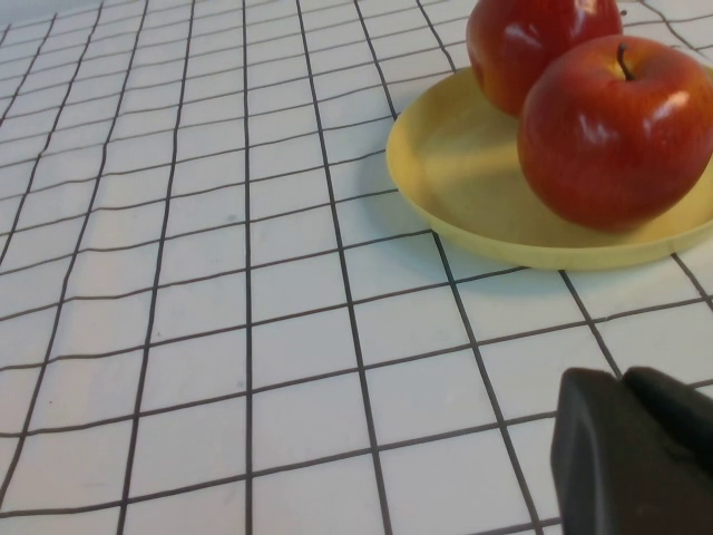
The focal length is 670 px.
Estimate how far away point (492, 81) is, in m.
0.36
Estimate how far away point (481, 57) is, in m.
0.36
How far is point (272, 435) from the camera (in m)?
0.26
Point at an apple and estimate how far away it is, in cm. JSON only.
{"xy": [615, 134], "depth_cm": 25.9}
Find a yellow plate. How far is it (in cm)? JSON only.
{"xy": [451, 147], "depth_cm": 38.0}
